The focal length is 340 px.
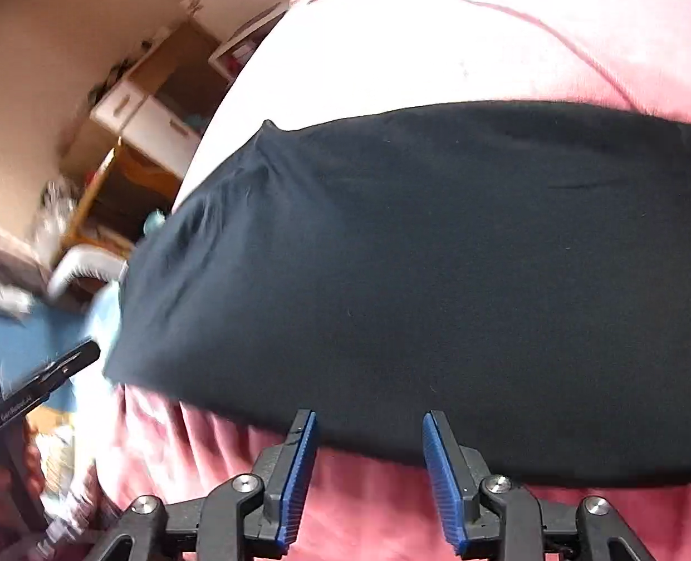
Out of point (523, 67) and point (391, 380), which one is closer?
point (391, 380)

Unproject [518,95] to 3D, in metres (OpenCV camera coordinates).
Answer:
(0.111, -0.129, 0.184)

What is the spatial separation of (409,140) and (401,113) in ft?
0.102

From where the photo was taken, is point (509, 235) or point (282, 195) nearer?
point (509, 235)

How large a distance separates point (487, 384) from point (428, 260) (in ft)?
0.223

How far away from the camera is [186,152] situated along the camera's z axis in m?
1.446

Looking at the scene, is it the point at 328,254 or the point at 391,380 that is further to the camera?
the point at 328,254

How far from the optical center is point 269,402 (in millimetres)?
189

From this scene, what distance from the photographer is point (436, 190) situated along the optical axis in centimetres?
17.9

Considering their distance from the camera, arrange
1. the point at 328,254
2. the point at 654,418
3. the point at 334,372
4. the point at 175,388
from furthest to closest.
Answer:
the point at 175,388, the point at 328,254, the point at 334,372, the point at 654,418

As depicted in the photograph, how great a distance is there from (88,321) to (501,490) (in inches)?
52.96

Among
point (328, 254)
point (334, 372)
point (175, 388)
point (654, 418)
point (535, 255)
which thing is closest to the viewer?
point (654, 418)

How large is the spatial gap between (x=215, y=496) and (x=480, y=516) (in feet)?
0.204

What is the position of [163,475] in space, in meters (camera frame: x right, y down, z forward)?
(-0.172, 0.170, 0.244)

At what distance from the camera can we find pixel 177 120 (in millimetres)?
1409

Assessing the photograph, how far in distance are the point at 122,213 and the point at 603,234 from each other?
1.733 m

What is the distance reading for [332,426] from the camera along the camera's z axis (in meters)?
0.159

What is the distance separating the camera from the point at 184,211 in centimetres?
35.9

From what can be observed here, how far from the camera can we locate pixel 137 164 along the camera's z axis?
1196mm

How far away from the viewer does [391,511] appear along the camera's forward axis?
0.132 meters

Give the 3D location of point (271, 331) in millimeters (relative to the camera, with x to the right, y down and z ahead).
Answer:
(-47, 31, 210)

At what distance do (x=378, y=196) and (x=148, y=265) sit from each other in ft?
1.042

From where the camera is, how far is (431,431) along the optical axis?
9.5 centimetres
